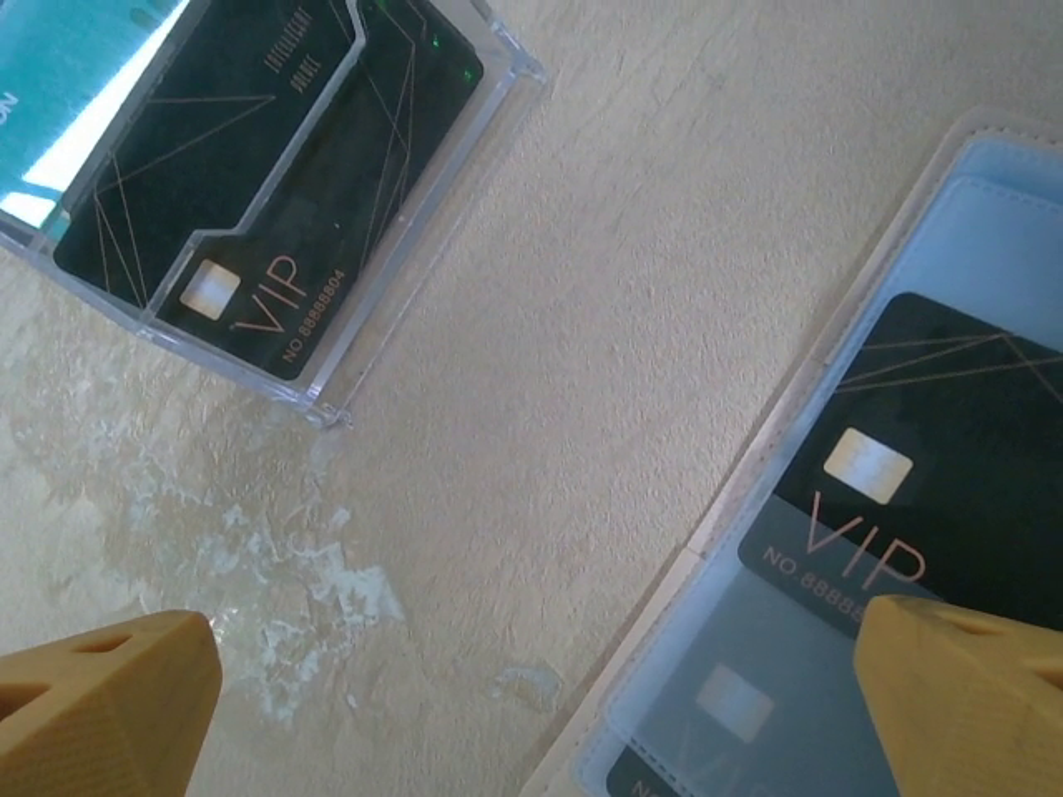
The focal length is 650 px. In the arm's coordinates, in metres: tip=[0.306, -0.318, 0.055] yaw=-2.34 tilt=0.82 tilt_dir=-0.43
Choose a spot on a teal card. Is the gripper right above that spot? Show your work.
Teal card: at (67, 83)
Going straight down, the gripper lands at: (591, 622)
Error right in the image ≈ -0.099 m
Error up in the image ≈ 0.109 m
Image right, in the arm's axes = (cos(yaw), sin(yaw)) = (cos(-2.34), sin(-2.34)) = (-0.696, -0.718)
Image up, in the arm's axes = (-sin(yaw), cos(yaw)) = (0.718, -0.696)
Move = error right × image right + error up × image up = -0.099 × (-0.696, -0.718) + 0.109 × (0.718, -0.696) = (0.147, -0.005) m
New position = tip + move = (0.306, -0.318) + (0.147, -0.005) = (0.453, -0.323) m
Length of the move = √(0.147² + (-0.005)²) = 0.147 m
Lined up (within 0.02 m)? 0.147 ≥ 0.02, so no
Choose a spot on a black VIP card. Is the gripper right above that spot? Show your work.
Black VIP card: at (249, 183)
Going straight down, the gripper lands at: (591, 622)
Error right in the image ≈ -0.061 m
Error up in the image ≈ 0.087 m
Image right, in the arm's axes = (cos(yaw), sin(yaw)) = (cos(-2.34), sin(-2.34)) = (-0.696, -0.718)
Image up, in the arm's axes = (-sin(yaw), cos(yaw)) = (0.718, -0.696)
Move = error right × image right + error up × image up = -0.061 × (-0.696, -0.718) + 0.087 × (0.718, -0.696) = (0.105, -0.017) m
New position = tip + move = (0.306, -0.318) + (0.105, -0.017) = (0.411, -0.335) m
Length of the move = √(0.105² + (-0.017)²) = 0.106 m
Lined up (within 0.02 m)? 0.106 ≥ 0.02, so no
